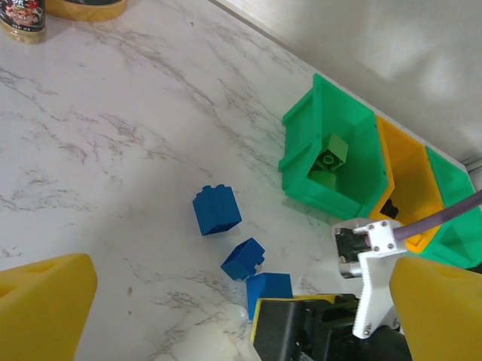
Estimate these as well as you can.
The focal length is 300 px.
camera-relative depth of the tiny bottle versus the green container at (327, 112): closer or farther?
closer
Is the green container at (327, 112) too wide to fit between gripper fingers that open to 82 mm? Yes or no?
yes
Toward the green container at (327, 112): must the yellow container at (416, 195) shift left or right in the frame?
left
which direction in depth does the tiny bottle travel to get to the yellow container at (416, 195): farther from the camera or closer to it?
farther
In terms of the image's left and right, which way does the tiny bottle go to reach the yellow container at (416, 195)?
right
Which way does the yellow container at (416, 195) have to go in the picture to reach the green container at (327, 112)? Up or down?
up
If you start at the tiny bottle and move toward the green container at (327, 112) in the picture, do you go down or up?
down
